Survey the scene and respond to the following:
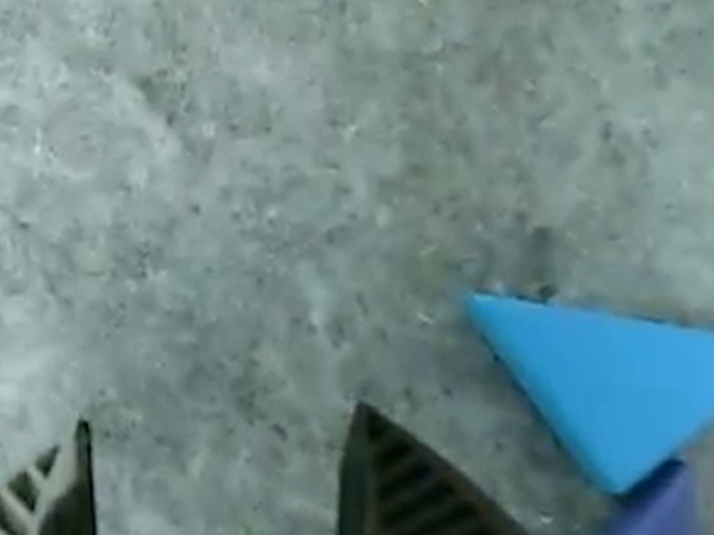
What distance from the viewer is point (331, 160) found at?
0.548 ft

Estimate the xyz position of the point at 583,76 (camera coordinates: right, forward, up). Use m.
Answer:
(0.034, 0.177, 0.029)

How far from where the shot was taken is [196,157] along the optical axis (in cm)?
16.4

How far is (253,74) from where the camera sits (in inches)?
6.60

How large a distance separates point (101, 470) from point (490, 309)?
0.059 m

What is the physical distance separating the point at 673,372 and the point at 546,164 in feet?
0.118

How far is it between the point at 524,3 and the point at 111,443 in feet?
0.303

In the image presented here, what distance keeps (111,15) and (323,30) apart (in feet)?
0.106

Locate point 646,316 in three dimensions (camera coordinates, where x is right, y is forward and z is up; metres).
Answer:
(0.043, 0.171, -0.007)

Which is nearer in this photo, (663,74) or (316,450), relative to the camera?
(316,450)

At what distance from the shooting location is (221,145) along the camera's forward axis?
0.540 ft

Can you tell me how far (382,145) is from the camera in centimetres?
16.9

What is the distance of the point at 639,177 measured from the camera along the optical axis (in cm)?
17.5

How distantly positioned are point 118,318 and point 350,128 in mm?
45

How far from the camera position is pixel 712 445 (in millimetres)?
170

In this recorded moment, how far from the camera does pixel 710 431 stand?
0.170m

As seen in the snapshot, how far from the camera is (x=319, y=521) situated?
0.157 meters

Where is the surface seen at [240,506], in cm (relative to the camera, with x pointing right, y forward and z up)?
(-1.6, 15.5, -3.4)

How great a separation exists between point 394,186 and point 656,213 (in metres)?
0.040

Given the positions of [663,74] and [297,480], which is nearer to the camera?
[297,480]
